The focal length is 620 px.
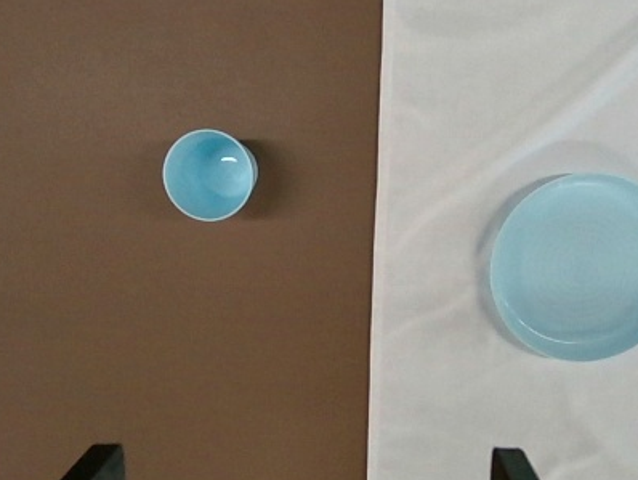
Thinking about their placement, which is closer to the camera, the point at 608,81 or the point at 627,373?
the point at 608,81

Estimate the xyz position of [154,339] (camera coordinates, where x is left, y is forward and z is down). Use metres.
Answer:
(0.167, 0.641, 0.102)

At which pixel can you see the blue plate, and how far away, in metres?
(585, 267), 0.595 metres

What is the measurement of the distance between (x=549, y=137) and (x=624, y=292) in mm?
171

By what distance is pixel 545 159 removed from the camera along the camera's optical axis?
1.920 ft

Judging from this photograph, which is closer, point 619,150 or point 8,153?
point 619,150

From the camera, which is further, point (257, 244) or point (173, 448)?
point (173, 448)

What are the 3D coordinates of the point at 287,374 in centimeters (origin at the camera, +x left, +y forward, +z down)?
(3.2, 63.7, 13.8)

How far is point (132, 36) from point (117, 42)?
0.050ft

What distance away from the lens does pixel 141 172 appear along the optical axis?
61.6 centimetres

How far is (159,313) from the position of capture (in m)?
0.637

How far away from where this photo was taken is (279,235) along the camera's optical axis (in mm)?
616

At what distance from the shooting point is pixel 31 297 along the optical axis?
64.3 cm

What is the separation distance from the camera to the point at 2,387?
0.660 metres

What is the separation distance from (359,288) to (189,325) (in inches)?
6.96

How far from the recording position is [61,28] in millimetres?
599

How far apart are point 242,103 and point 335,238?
0.515 feet

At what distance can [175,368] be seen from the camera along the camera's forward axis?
64.4 cm
